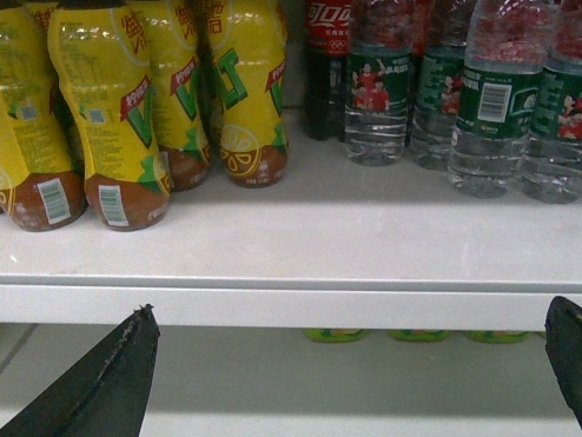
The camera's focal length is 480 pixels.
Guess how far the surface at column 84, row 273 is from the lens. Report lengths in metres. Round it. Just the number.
0.35

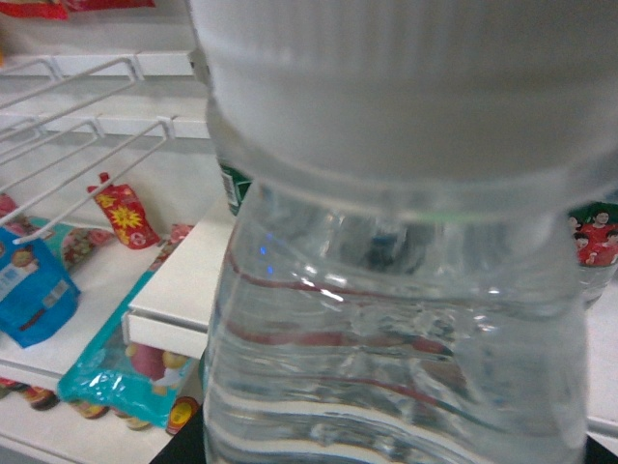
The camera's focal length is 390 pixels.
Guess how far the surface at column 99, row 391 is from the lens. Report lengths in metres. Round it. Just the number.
0.54

